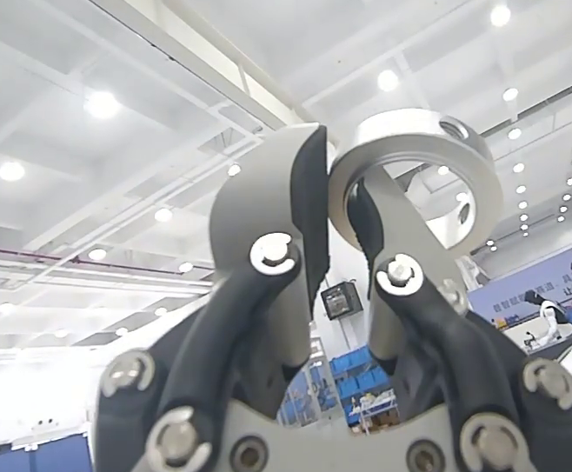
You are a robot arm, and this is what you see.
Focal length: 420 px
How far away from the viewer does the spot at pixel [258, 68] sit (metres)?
About 5.166 metres
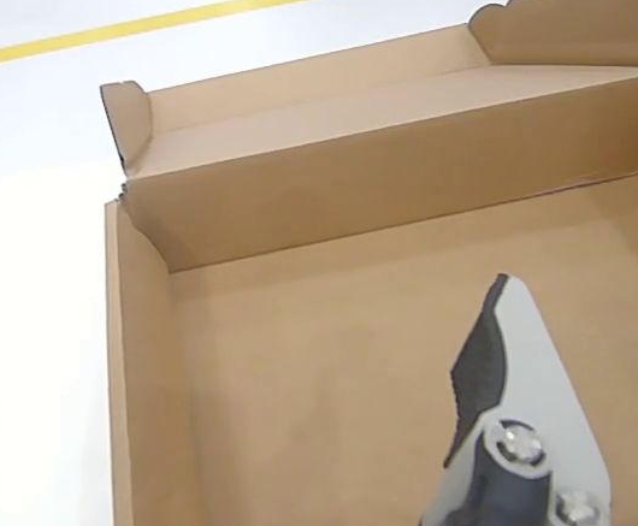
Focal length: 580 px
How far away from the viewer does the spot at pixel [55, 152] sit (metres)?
About 1.525 metres
